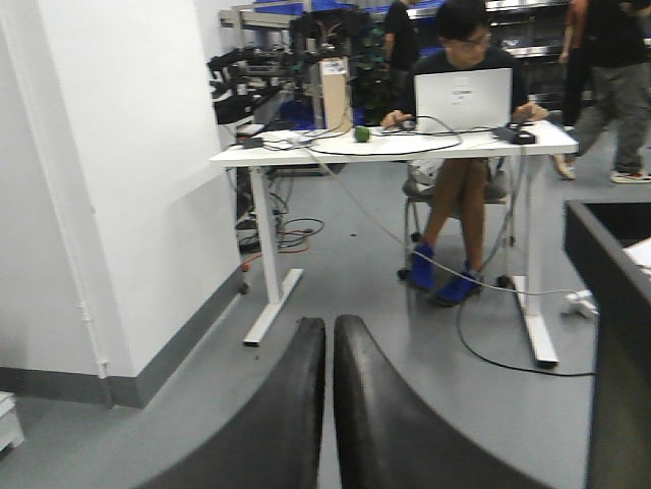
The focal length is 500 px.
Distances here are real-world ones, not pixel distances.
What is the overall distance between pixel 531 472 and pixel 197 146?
1.605 m

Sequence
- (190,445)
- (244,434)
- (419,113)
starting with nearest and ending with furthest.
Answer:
(244,434)
(190,445)
(419,113)

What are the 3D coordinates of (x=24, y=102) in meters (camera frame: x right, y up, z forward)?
(-0.792, 0.336, 1.356)

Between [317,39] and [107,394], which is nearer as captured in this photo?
[107,394]

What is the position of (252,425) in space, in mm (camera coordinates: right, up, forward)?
(-10, -29, 73)

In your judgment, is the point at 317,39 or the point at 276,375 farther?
the point at 317,39

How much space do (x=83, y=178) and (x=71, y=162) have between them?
54 millimetres

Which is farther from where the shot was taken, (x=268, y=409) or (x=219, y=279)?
(x=219, y=279)

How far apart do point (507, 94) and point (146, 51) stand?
1.252 meters

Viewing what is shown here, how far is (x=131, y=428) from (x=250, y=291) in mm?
932

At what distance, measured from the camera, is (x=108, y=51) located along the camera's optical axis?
1.531 metres

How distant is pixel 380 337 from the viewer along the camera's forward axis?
1.953 m

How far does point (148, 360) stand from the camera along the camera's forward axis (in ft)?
5.571

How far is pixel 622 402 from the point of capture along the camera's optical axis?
0.830 metres

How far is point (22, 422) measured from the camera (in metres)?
1.641

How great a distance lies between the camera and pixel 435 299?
2.172 meters

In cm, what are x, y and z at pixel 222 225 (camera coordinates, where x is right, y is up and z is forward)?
(-44.9, 1.2, 226.2)

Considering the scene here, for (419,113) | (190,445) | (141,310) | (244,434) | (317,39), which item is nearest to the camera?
(244,434)

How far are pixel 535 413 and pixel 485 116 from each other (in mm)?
1001

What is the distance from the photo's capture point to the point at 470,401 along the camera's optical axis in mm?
1569

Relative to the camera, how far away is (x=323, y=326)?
11.0cm

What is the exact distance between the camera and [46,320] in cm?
163.3

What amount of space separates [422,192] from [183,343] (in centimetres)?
115.3
